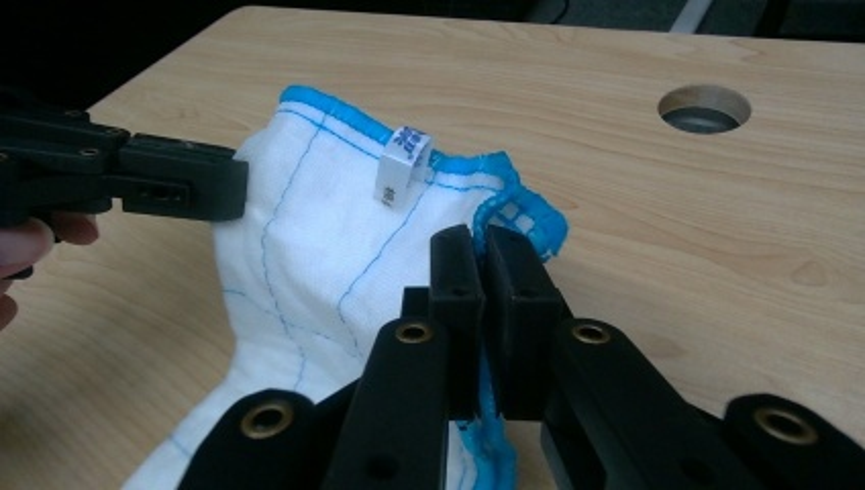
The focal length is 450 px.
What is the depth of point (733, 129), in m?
0.267
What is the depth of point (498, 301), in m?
0.082
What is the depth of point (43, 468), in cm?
21.2
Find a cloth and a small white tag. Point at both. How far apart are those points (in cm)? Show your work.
Cloth: at (323, 252), depth: about 14.1 cm
Small white tag: at (404, 158), depth: about 11.7 cm
Offset in the image plane: about 3.7 cm
Depth offset = 14.1 - 11.7 = 2.4 cm
Distance = sqrt(offset in the image plane^2 + depth offset^2) = sqrt(3.7^2 + 2.4^2) = 4.4 cm
